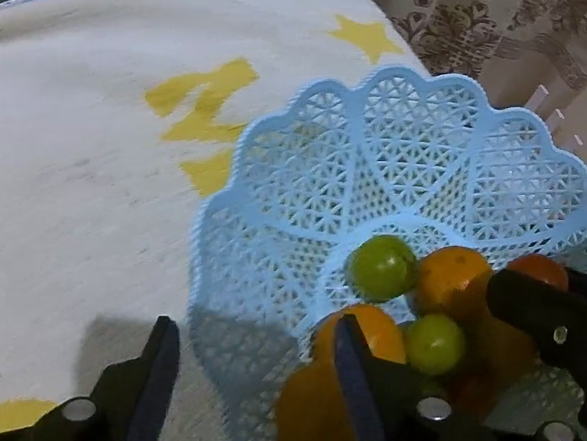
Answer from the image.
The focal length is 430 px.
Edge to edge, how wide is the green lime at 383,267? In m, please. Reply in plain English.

I'd put it at 0.031 meters.

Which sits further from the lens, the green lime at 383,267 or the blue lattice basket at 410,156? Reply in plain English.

The blue lattice basket, by depth.

